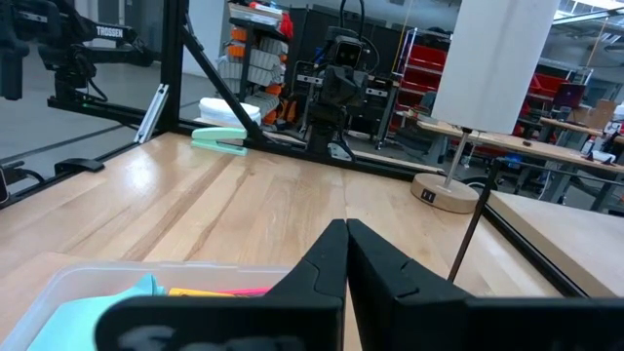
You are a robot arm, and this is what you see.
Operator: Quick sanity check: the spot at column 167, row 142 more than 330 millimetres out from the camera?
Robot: Yes
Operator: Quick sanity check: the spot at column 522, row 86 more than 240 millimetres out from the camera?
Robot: Yes
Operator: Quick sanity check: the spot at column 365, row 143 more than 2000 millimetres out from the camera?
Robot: Yes
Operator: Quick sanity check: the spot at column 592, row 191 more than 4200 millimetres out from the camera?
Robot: No
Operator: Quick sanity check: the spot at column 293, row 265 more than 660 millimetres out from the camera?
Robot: No
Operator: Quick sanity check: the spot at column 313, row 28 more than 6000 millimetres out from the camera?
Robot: No
